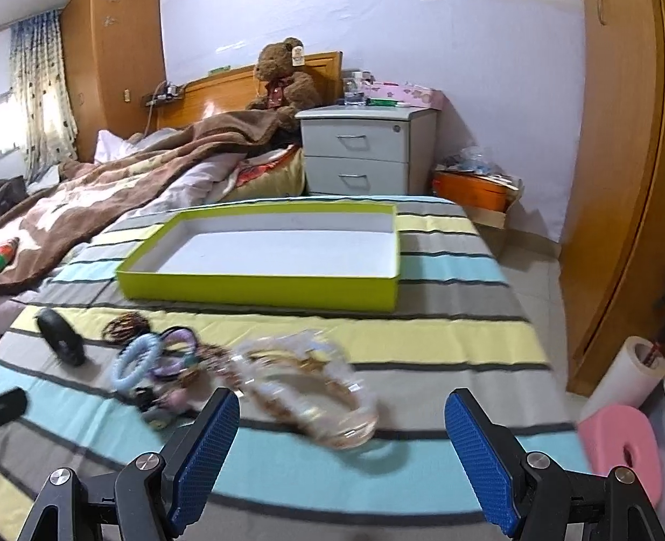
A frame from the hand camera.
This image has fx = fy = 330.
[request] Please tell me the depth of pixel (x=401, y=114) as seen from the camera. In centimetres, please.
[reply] 93.5
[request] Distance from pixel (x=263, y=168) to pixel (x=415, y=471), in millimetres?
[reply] 1081
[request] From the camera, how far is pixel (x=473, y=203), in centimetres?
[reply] 115.4
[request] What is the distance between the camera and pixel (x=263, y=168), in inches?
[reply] 42.8
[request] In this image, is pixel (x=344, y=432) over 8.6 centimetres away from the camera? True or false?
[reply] true
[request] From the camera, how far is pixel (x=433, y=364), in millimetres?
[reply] 208
